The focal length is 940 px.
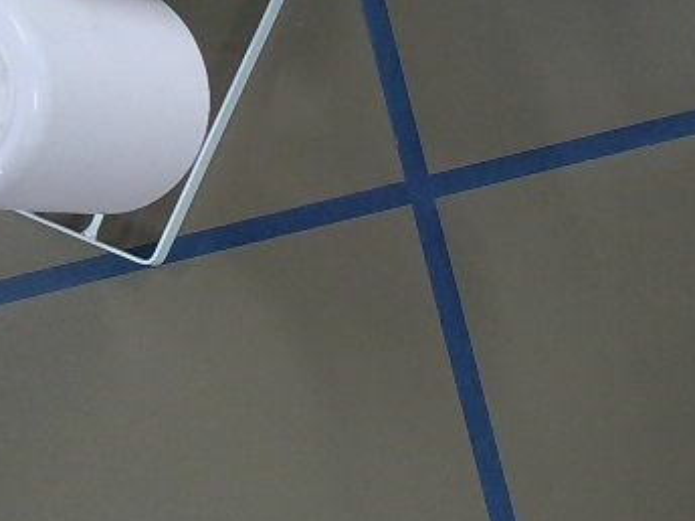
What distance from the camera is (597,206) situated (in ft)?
1.25

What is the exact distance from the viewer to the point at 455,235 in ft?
1.26

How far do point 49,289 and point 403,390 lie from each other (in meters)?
0.15

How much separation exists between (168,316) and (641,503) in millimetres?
205

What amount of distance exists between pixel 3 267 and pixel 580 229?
0.24 m

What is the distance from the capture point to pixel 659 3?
1.256 feet

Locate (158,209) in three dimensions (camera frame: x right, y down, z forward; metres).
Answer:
(-0.077, -0.021, 0.389)

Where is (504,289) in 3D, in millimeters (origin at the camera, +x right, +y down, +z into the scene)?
(64, 12, 381)

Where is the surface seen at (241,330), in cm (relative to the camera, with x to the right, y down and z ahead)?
(-4.3, 2.8, 38.7)

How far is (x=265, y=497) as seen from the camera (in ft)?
1.26

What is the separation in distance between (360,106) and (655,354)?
0.517 ft

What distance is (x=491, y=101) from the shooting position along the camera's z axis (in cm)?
38.5

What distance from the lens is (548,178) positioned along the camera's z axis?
382mm

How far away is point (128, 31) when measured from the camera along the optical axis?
0.27 metres

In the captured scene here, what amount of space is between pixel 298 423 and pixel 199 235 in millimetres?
87

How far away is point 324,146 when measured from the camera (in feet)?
1.27

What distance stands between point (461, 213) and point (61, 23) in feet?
0.62

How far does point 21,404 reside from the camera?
1.281 ft
